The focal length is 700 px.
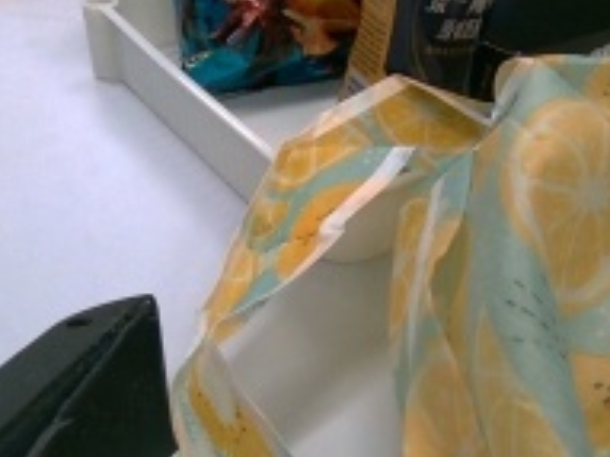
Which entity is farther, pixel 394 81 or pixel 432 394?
pixel 394 81

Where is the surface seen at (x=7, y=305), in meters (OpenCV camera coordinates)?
(-0.095, 0.026, 0.241)

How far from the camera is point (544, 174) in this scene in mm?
122

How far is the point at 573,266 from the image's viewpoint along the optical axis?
131mm

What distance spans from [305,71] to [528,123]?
0.787ft

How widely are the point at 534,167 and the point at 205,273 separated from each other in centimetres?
15.7

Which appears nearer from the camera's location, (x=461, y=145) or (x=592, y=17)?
(x=461, y=145)

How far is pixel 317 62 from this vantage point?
1.172ft

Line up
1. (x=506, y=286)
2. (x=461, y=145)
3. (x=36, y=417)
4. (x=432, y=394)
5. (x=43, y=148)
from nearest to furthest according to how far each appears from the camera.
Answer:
1. (x=36, y=417)
2. (x=506, y=286)
3. (x=432, y=394)
4. (x=461, y=145)
5. (x=43, y=148)

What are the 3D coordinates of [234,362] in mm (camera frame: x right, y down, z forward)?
(-21, 43, 222)

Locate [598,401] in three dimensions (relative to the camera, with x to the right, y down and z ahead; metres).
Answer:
(0.059, 0.035, 0.130)

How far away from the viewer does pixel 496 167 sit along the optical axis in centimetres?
13.1

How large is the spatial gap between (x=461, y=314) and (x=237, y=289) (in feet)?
0.252

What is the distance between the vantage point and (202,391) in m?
0.170

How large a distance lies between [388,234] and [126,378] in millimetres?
168

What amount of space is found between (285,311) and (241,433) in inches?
3.05

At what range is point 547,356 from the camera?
105 mm

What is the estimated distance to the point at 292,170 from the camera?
231 mm

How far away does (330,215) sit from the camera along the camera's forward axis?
199 millimetres

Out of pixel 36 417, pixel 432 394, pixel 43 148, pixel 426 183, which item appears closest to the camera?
pixel 36 417

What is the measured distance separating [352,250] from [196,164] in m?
0.093

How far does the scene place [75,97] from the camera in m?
0.344
